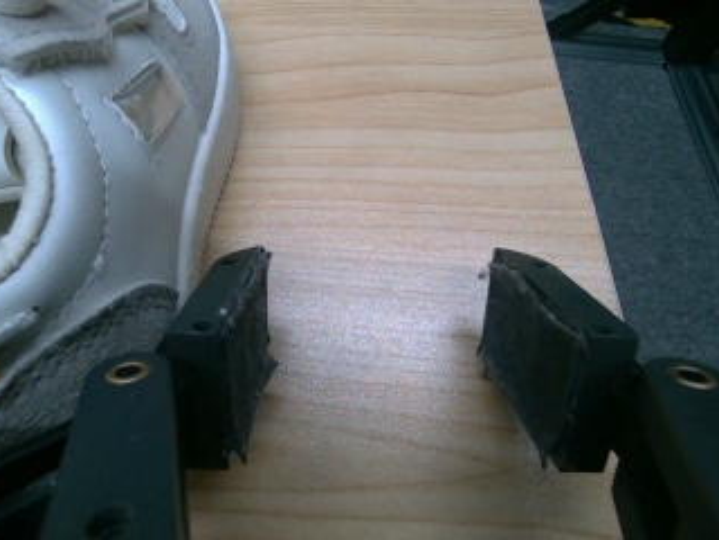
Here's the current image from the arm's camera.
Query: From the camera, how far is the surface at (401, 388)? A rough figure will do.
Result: 10 centimetres
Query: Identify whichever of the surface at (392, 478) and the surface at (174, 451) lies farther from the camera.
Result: the surface at (392, 478)
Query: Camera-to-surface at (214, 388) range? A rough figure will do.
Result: 7 centimetres
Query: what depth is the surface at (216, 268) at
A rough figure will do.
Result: 9 centimetres
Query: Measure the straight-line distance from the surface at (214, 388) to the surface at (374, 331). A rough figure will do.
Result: 5 centimetres
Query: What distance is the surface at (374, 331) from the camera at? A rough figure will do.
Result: 11 centimetres
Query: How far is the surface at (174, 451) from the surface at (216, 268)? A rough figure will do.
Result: 4 centimetres
